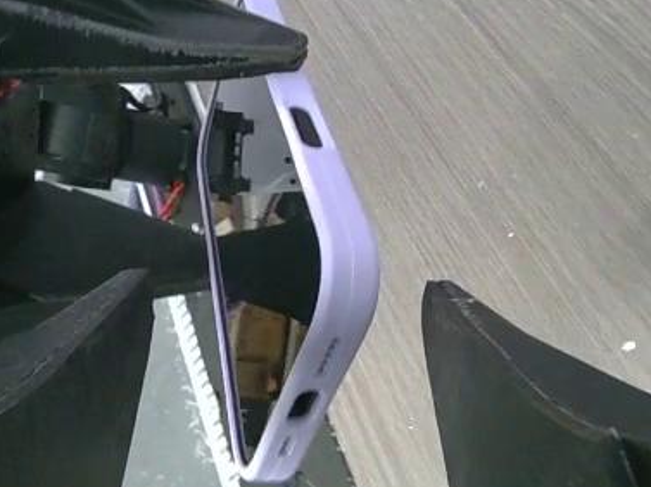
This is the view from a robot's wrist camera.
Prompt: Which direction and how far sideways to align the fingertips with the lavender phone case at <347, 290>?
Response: right 1.2 centimetres

